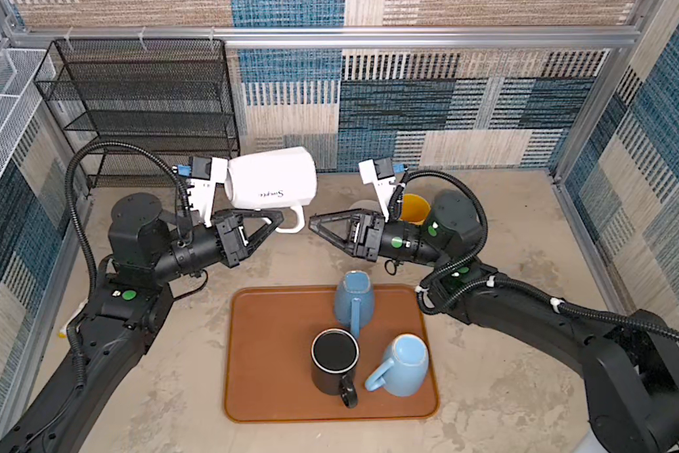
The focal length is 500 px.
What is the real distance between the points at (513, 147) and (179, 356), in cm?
91.4
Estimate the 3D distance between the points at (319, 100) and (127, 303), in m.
0.701
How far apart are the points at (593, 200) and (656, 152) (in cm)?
23.3
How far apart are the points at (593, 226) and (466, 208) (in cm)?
69.1
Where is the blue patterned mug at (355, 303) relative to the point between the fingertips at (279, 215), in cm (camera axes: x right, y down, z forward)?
12.9, 15.6, 21.0
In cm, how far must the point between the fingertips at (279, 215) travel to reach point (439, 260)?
22.7
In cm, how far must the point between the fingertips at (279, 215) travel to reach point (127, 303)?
23.6
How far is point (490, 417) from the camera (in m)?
0.867
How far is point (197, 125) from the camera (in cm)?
115.8
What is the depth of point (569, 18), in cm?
96.9
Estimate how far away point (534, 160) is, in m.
1.256
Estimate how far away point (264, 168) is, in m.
0.674
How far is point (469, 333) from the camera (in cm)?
96.3
